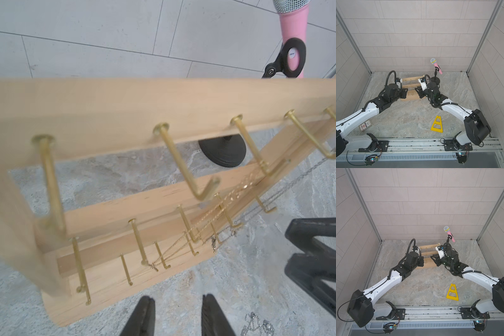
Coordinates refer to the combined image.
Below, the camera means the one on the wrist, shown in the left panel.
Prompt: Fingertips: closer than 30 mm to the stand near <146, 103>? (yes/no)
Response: no

